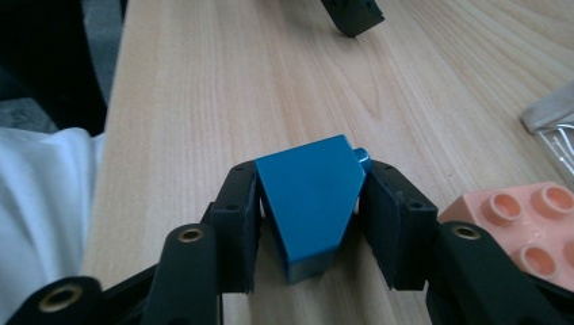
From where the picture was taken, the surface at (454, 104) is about 140 mm away.
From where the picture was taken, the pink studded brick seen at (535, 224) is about 86 mm away.
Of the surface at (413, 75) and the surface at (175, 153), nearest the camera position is the surface at (175, 153).
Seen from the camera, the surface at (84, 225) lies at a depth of 154 mm.
